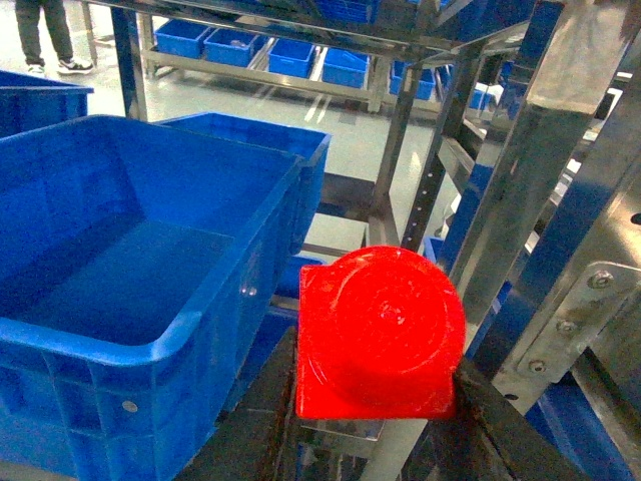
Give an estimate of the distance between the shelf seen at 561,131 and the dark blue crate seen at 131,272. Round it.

53 centimetres

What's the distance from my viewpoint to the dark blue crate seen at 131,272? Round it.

55 centimetres

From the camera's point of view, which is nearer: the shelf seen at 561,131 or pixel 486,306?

the shelf seen at 561,131

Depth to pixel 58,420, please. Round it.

25 centimetres

